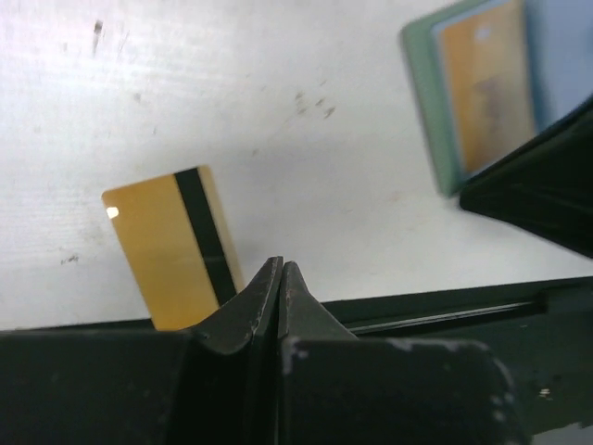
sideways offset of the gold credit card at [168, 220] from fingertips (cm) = left 6.0
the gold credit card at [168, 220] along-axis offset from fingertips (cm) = 3.8
